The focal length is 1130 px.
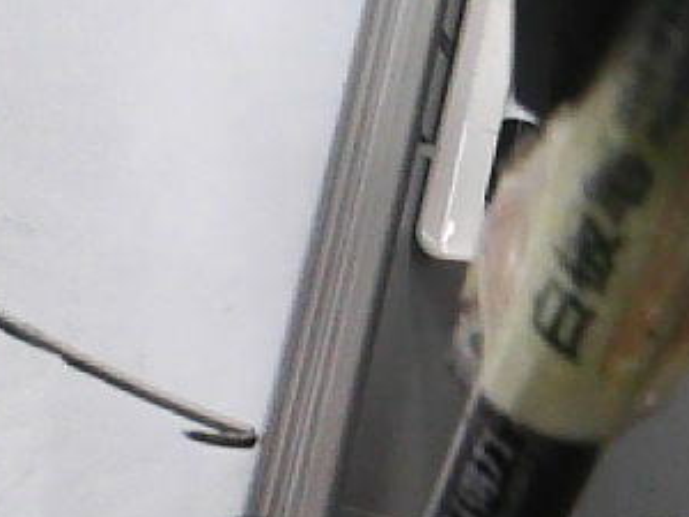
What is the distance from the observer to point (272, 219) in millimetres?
250

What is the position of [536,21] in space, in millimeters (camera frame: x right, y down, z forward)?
(17, -21, 101)

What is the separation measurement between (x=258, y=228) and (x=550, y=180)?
0.469 feet

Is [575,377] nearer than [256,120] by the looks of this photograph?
Yes

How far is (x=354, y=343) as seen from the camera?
0.824 ft

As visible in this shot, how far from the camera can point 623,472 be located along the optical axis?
103.4 cm

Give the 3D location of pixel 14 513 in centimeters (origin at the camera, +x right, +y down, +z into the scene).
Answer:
(-6.1, 4.8, 21.9)

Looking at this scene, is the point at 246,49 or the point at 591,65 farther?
the point at 246,49

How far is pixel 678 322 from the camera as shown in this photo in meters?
0.111

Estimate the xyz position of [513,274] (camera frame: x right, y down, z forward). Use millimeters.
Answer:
(18, 2, 117)

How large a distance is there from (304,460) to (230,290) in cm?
4.0

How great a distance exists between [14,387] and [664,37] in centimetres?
16.0

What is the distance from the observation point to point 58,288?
0.228 m

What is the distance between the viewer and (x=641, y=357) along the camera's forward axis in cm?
11.1

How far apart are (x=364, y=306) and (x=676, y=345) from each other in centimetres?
14.2

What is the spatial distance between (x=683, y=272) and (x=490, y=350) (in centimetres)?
2.3

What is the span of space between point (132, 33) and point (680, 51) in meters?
0.163

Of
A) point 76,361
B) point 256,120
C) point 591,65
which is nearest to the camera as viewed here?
point 591,65

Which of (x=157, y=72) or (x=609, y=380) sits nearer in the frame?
(x=609, y=380)

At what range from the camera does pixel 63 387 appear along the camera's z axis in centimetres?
22.6

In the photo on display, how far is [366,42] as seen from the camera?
0.264m

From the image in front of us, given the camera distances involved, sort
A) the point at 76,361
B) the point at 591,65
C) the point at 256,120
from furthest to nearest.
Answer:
1. the point at 256,120
2. the point at 76,361
3. the point at 591,65

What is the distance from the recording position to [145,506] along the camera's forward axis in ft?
0.757
